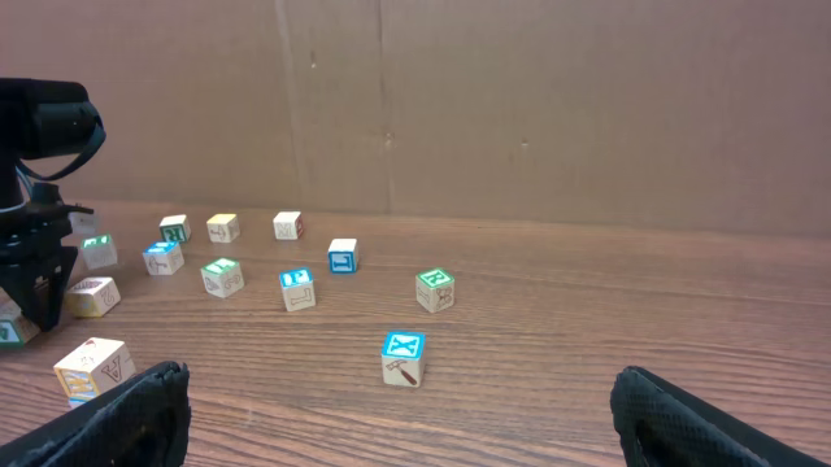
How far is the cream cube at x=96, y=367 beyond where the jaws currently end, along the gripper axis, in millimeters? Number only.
151
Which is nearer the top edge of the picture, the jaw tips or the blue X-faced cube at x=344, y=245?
the blue X-faced cube at x=344, y=245
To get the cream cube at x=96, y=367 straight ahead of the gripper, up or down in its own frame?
down
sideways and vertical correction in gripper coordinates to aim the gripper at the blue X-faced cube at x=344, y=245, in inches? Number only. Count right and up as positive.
-3.2, -5.8
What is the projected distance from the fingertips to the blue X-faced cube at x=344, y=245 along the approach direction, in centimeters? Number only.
36.9
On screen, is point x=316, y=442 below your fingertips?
yes
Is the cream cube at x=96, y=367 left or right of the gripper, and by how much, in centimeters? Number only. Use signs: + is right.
-22.0
